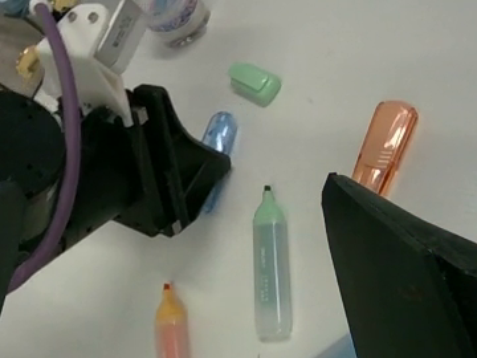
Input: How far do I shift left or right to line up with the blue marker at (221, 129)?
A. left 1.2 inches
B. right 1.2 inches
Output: B
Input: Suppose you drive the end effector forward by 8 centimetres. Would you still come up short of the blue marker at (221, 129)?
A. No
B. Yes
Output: B
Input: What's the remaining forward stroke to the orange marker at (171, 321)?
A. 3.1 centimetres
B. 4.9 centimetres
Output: B
